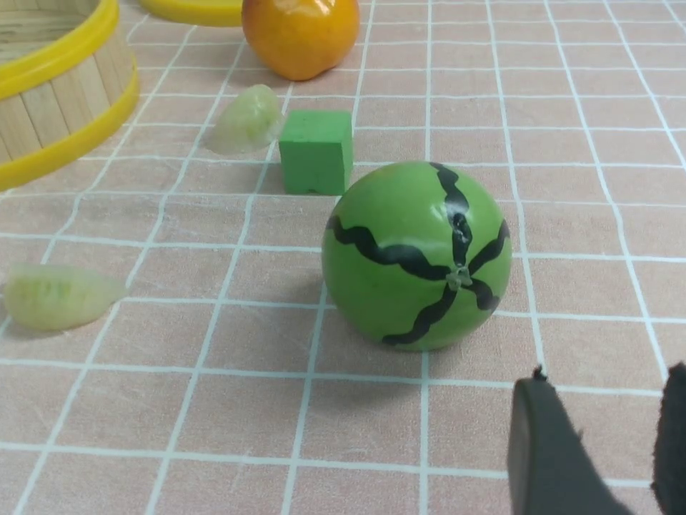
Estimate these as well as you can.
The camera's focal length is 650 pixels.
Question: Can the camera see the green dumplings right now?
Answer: Yes

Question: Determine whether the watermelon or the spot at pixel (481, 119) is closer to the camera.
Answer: The watermelon

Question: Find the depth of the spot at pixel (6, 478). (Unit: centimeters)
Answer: Around 25 cm

